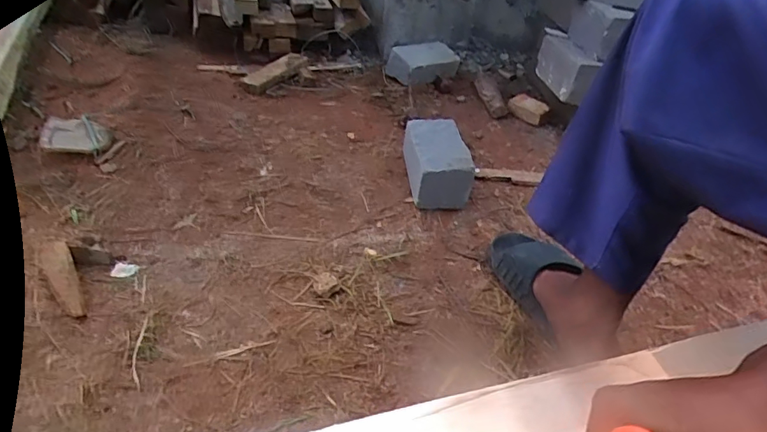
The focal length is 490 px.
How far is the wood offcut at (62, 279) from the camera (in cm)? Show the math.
Opposite edges: (49, 241), (75, 317)
Real size ≈ 11.5 cm
Size in pixels = sqrt((75 - 49)^2 + (317 - 241)^2) = 80 px
Depth = focal length * real size / size in pixels = 490 * 11.5 / 80 = 70.4 cm
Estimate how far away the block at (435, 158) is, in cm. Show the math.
Opposite edges: (440, 119), (440, 209)
Real size ≈ 18.0 cm
Size in pixels = 209 - 119 = 90 px
Depth = focal length * real size / size in pixels = 490 * 18.0 / 90 = 98.0 cm
